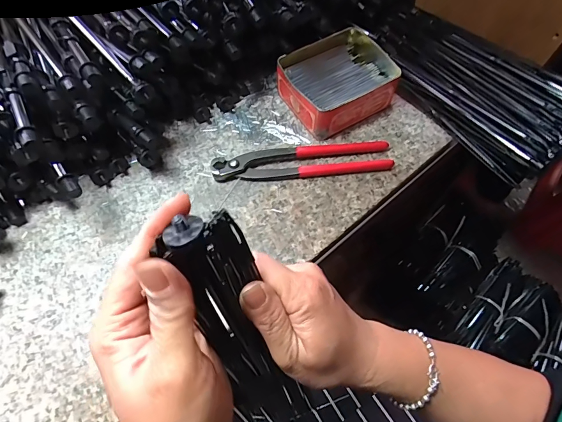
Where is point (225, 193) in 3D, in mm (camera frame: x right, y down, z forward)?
(-58, -19, 389)

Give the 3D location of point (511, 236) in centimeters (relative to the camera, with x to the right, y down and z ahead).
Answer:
(84.9, 9.3, 128.3)

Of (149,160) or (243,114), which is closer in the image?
(149,160)

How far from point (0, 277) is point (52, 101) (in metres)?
0.172

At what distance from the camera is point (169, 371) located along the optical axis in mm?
154

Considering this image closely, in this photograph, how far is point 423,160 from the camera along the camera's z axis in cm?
40.4

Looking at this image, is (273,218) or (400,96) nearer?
(273,218)

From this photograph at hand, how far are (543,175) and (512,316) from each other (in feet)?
1.613

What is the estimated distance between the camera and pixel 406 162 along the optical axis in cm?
40.5

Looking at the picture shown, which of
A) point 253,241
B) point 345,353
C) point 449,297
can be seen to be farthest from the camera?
point 449,297

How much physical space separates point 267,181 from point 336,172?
0.077m

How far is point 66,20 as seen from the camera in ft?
1.193

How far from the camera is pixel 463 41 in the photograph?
0.472 metres

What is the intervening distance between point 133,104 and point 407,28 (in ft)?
1.347

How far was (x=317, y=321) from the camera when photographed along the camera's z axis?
0.210 m

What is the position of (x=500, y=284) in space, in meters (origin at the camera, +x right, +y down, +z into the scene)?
(0.597, 0.199, 0.949)

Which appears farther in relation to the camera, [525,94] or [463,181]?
[463,181]

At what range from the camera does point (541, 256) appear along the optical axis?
4.012ft

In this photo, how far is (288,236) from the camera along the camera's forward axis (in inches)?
14.43

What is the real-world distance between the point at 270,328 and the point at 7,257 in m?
0.300

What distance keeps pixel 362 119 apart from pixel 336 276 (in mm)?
746

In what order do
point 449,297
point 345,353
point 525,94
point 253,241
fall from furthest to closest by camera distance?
point 449,297, point 525,94, point 253,241, point 345,353

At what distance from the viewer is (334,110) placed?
1.295 feet
